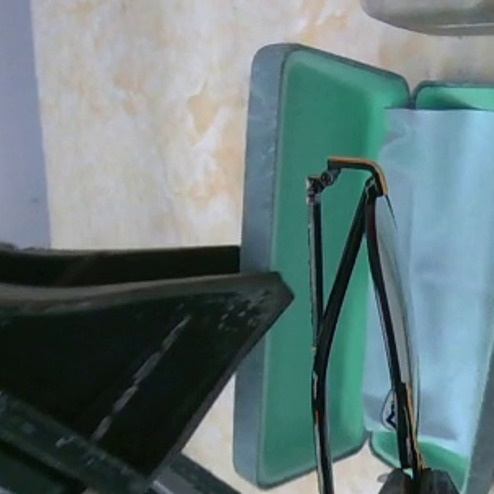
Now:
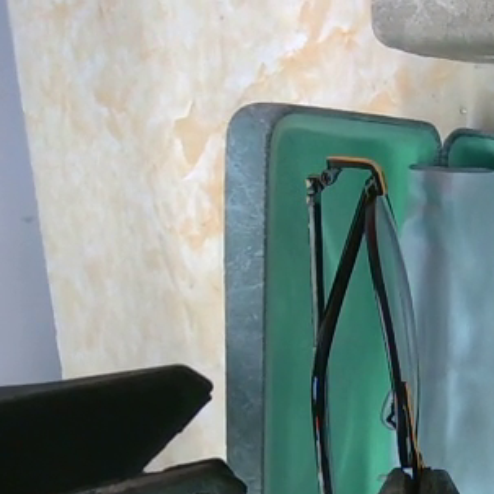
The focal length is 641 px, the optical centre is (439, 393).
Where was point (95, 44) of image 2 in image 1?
[116, 35]
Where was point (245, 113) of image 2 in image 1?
[265, 49]
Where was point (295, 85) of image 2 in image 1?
hidden
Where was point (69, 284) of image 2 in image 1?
hidden
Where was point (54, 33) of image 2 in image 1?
[76, 27]
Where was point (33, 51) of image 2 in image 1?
[54, 43]
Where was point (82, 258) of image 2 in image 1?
[89, 229]
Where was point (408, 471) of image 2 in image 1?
on the gripper
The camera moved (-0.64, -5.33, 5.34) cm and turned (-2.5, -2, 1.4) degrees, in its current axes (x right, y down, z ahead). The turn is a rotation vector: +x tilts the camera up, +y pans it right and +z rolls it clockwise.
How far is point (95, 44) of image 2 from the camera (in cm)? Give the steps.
Match in image 1: (116, 35)
Lens distortion: too large to triangulate
Depth ≈ 40.4 cm
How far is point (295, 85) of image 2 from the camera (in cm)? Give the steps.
Match in image 1: hidden, so can't triangulate
Depth ≈ 26.0 cm
